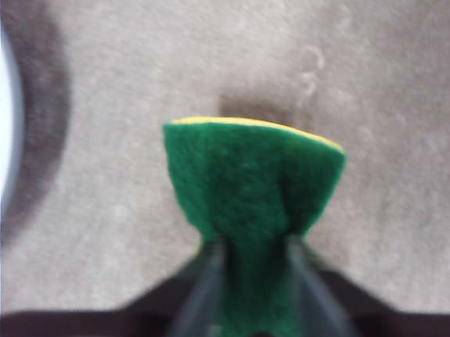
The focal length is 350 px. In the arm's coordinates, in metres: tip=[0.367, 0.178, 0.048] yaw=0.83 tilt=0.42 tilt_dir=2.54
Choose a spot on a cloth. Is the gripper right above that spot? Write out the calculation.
Cloth: pixel (251, 177)
Spot straight below the gripper: (256, 243)
Offset right in the image ≈ -0.002 m
Offset up in the image ≈ 0.025 m
Image right, in the arm's axes = (cos(yaw), sin(yaw)) = (cos(0.83), sin(0.83)) = (0.675, 0.738)
Image up, in the arm's axes = (-sin(yaw), cos(yaw)) = (-0.738, 0.675)
Move = offset right * image right + offset up * image up = -0.002 * (0.675, 0.738) + 0.025 * (-0.738, 0.675) = (-0.020, 0.015) m
Target = tip + move = (0.367, 0.178) + (-0.020, 0.015) = (0.347, 0.193) m
Length of the move = sqrt((-0.020)^2 + 0.015^2) = 0.025 m
Lined up (within 0.02 m)? 0.025 >= 0.02, so no
